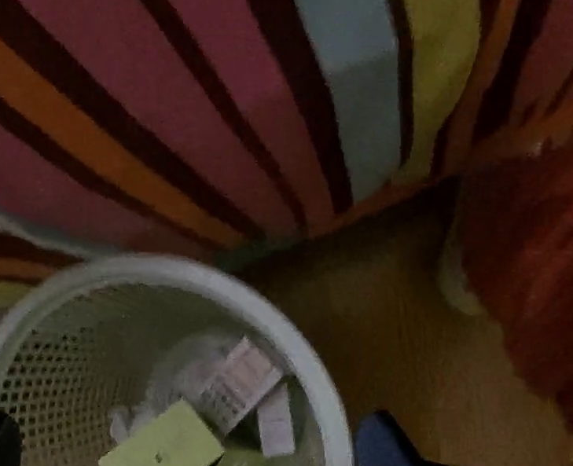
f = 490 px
Guess how far the point at (529,100) is from the lens. Measure in cm.
Answer:
25.5
I'd like the distance from the camera to the point at (146,18). Measure in cm.
Answer:
13.0
Guess how far the point at (128,11) is from the lens. Measure in cm.
Answer:
12.5
Is the point at (499,53) nearer the camera than the point at (243,73), or is it the reverse?
Answer:
point at (243,73)
Tell me the distance from the viewpoint to the point at (491,400). Measure in cm.
Answer:
45.5
Please compute the straight-line distance between the point at (529,100) and the point at (128,11). Measure in cm.
Answer:
23.1
How far does the camera sit from the point at (394,55) (cm)?
Answer:
18.6
